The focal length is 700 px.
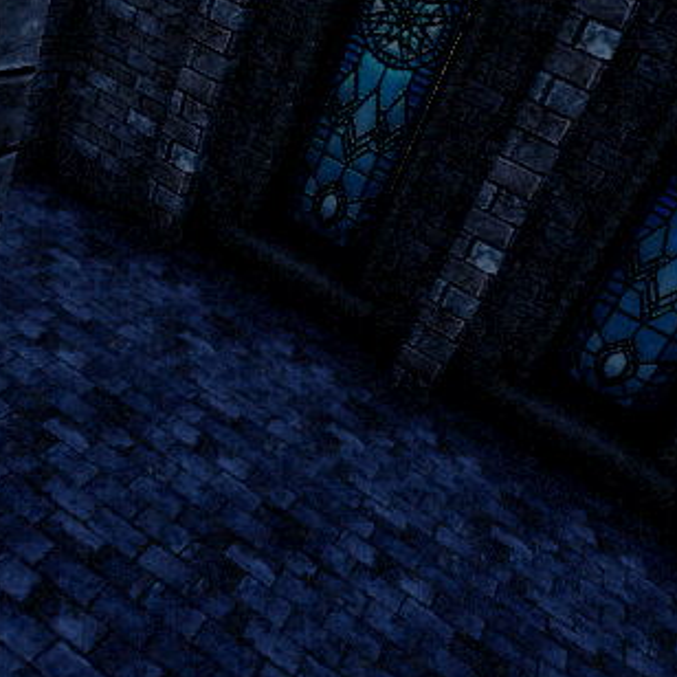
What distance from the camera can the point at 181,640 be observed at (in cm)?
422

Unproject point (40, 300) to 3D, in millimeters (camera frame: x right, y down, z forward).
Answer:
(-2423, -365, 5934)

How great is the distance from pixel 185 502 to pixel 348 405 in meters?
1.81

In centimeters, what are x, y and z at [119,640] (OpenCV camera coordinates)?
(-113, 152, 411)

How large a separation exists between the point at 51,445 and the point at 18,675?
145 cm

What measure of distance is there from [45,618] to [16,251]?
11.2 ft

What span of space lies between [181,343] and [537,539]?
329 centimetres

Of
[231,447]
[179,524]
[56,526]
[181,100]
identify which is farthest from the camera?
[181,100]

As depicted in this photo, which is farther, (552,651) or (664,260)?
(664,260)

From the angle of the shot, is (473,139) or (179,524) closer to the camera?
(179,524)

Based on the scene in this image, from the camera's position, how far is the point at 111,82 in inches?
265

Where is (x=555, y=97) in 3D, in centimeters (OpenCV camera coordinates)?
(167, -185, 507)

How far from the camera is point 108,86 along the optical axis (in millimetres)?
6761

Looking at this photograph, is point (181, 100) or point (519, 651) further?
point (181, 100)

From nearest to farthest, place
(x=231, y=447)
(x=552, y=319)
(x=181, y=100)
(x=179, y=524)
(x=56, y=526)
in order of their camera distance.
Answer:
(x=56, y=526) → (x=179, y=524) → (x=231, y=447) → (x=552, y=319) → (x=181, y=100)

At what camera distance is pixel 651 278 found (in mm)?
5838

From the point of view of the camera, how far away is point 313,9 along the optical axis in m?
5.73

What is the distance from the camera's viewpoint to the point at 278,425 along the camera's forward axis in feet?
19.0

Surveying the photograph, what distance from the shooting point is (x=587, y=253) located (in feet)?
18.4

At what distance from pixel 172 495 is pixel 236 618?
2.98ft

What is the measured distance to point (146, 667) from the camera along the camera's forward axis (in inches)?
160

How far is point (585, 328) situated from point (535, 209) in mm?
1229

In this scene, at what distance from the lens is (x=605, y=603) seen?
18.3 feet
